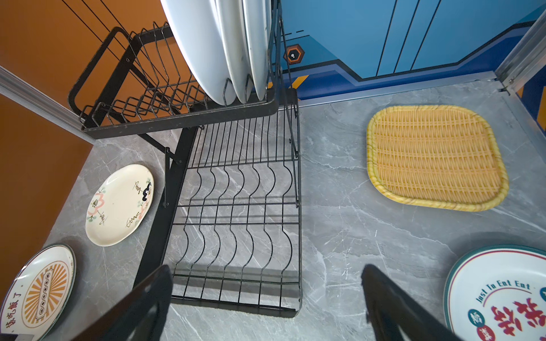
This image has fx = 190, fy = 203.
Relative to the camera, point (406,277) sits at a depth of 30.3 cm.
In camera coordinates, point (461,236) has a depth of 30.9 cm.
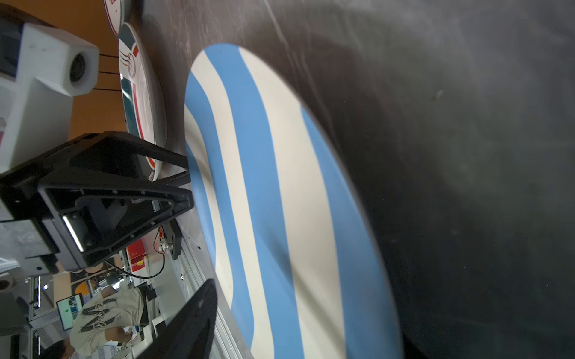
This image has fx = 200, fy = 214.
Relative to the camera, point (425,194) sits at a depth of 7.0 cm.
In camera coordinates, point (185,324) has a depth of 6.6 cm.
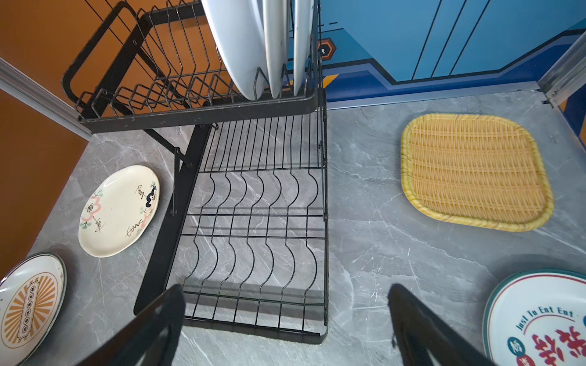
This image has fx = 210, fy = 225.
Relative to the camera, point (109,17) sits at a depth of 26.4 cm.
In camera coordinates, point (65,245) has a depth of 47.4 cm.
